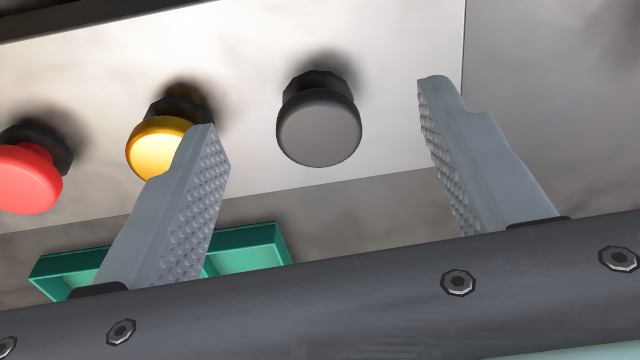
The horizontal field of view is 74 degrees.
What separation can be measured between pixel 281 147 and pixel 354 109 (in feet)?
0.14

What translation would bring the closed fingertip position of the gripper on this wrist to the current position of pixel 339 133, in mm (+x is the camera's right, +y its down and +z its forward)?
(10, -4, 61)

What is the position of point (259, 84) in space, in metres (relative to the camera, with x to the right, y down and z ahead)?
(-0.032, -0.051, 0.229)

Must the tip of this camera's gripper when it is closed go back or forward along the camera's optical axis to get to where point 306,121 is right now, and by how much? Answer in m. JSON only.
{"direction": "forward", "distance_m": 0.055}

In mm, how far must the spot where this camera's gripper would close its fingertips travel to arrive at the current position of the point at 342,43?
81

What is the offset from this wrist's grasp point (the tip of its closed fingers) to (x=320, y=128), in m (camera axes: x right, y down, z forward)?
(0.001, -0.006, 0.058)

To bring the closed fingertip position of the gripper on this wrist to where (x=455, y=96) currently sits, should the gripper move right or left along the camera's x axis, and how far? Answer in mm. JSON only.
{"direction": "right", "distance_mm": 41}

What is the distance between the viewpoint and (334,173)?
276mm

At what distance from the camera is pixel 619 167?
0.34 m

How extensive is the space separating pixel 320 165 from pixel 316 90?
0.135ft

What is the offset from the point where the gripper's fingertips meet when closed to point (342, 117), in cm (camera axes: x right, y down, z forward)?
(1.2, -1.1, 5.4)

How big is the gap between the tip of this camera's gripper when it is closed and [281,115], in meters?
0.06

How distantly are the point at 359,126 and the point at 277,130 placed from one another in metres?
0.04

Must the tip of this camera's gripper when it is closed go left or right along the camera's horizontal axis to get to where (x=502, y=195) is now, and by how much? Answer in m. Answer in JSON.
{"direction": "right", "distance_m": 0.038}

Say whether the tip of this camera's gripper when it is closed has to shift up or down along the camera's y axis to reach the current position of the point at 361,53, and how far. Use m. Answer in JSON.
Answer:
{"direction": "up", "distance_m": 0.045}

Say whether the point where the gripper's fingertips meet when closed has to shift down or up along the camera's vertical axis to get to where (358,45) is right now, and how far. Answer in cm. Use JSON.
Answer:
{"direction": "up", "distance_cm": 4.9}

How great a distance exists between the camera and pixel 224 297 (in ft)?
0.22

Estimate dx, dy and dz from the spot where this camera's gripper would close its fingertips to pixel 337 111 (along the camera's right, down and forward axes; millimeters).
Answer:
(9, -13, 52)

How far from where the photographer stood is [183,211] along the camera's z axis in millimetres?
114

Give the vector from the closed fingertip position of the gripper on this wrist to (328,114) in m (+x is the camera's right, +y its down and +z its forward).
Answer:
(0.005, -0.012, 0.053)
